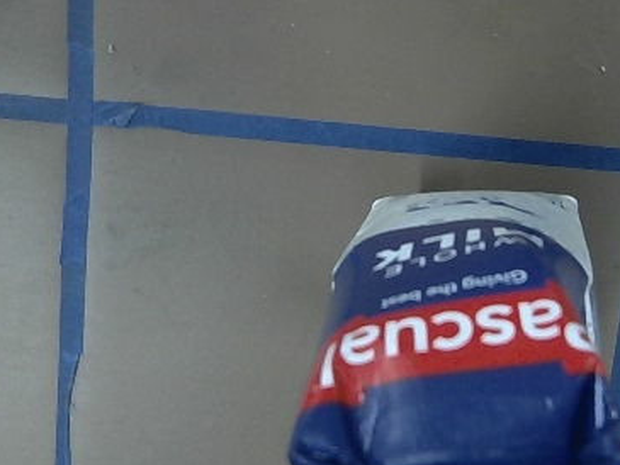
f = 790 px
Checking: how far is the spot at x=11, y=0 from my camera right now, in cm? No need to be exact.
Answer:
32 centimetres.
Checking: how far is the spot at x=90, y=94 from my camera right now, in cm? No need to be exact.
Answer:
33 centimetres.
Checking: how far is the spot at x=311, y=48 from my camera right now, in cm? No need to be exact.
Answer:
32 centimetres.
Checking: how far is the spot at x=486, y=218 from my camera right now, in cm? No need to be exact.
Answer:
18 centimetres.
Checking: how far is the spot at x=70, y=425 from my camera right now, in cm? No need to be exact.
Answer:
35 centimetres.
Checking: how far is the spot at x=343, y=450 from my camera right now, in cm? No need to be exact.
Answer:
14 centimetres.
